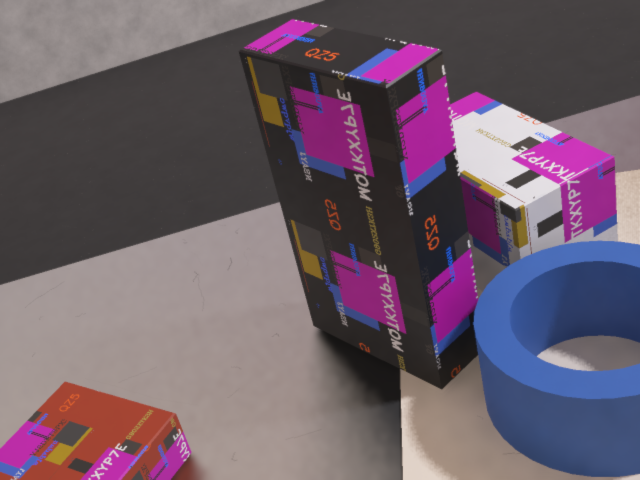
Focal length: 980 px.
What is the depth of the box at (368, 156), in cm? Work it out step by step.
Physical span ≈ 18.2 cm
Edges: (334, 28), (430, 383)
Span in the image = sqrt((430 - 334)^2 + (383 - 28)^2) = 368 px
Distance = focal length * physical span / span in the image = 980 * 18.2 / 368 = 48.5 cm
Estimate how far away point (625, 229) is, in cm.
56.8
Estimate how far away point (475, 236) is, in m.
0.526
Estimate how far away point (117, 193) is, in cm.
237.1
